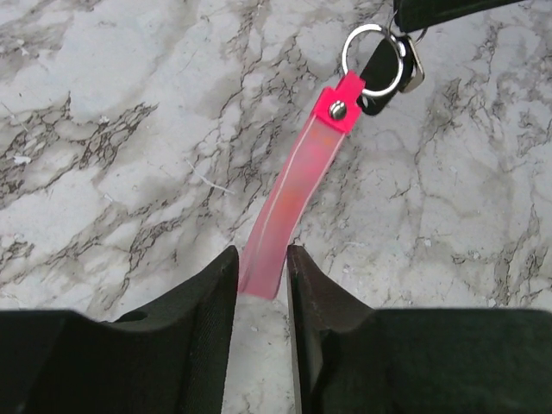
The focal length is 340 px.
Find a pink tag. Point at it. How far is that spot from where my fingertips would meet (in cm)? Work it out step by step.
Where the fingertips would meet: at (262, 253), depth: about 14.9 cm
Pink tag: at (316, 146), depth: about 14.6 cm
Forward = object depth - fingertip depth = 14.6 - 14.9 = -0.3 cm
Right of the fingertips: about 2.3 cm
Down from the fingertips: about -4.7 cm
Straight-line distance = sqrt(forward^2 + right^2 + down^2) = sqrt((-0.3)^2 + 2.3^2 + (-4.7)^2) = 5.2 cm
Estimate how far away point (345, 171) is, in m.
0.270
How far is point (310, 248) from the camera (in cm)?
23.8
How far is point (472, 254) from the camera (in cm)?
27.4
